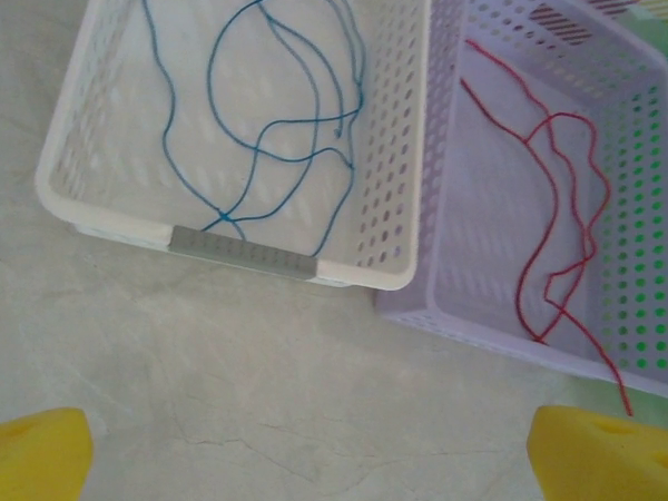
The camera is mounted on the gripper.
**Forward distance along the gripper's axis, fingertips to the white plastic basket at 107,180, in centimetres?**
Estimated 21.4 centimetres.

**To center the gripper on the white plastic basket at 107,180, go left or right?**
That's left.

